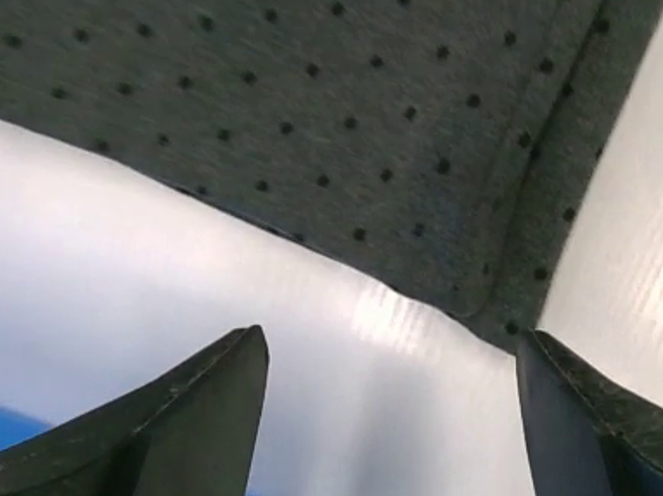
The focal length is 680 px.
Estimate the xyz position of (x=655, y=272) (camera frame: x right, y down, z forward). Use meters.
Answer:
(0.109, 0.008, 0.217)

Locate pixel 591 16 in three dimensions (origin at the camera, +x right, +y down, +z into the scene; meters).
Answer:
(0.078, -0.070, 0.196)

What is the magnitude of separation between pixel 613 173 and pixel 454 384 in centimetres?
9.5

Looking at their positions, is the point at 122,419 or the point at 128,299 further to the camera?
the point at 128,299

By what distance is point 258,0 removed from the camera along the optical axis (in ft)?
0.721

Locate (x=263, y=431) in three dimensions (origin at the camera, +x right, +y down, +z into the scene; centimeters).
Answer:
(-2.7, 7.4, 27.5)

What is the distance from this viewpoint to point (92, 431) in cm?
9.1

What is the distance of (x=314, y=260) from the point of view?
0.834ft

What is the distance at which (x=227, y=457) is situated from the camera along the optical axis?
4.70 inches

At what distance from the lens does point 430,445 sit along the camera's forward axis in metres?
0.254

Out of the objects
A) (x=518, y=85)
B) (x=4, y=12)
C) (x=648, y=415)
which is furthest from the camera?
(x=4, y=12)

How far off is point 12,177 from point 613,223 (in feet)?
0.763

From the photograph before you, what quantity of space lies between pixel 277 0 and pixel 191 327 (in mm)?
130

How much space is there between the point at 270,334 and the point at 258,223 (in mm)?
48

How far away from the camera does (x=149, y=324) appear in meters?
0.282

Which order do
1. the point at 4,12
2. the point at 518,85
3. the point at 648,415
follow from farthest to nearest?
the point at 4,12, the point at 518,85, the point at 648,415

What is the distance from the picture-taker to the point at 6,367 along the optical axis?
308 mm

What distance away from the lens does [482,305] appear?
226 millimetres

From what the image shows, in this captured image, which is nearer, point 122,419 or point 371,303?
point 122,419

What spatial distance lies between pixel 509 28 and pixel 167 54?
11.1 cm

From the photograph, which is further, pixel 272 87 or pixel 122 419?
pixel 272 87

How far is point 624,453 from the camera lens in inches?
2.90

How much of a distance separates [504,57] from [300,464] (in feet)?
0.571
